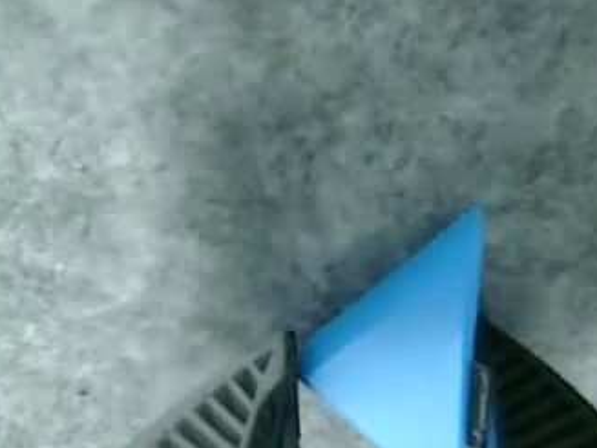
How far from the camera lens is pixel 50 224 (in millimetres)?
124

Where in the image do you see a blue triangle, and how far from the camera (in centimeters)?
(417,350), 10.9 centimeters

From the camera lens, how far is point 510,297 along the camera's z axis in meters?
0.115

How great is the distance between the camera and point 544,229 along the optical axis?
0.108m

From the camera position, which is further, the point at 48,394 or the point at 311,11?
the point at 48,394

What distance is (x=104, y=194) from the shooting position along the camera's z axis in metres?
0.120

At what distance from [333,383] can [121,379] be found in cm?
3.8

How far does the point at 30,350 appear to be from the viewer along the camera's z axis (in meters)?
0.135

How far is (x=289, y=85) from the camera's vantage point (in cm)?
11.1

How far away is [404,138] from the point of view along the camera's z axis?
4.41 inches

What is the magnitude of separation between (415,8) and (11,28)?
52 millimetres

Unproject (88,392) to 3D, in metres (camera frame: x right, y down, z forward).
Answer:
(-0.034, 0.027, 0.136)

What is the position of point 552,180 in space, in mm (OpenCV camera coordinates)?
(33, -6, 106)

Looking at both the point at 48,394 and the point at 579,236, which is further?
the point at 48,394

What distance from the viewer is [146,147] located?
0.383ft

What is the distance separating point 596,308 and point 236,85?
0.187 ft

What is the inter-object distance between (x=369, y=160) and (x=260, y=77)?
0.72 inches
